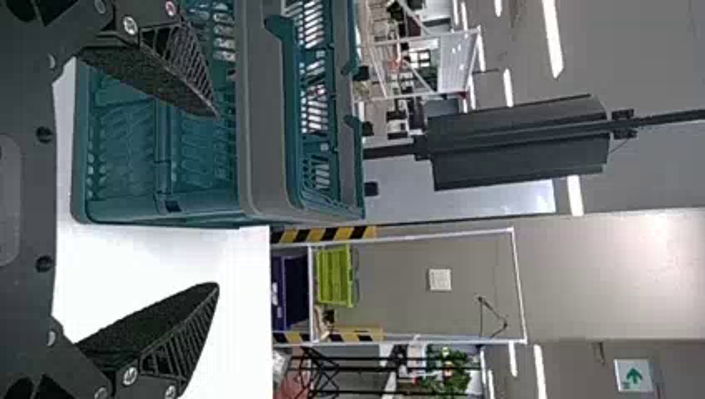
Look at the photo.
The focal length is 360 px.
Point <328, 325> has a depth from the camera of 2.14m.
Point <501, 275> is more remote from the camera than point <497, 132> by 0.65m.
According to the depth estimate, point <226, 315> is 0.61m from the camera.
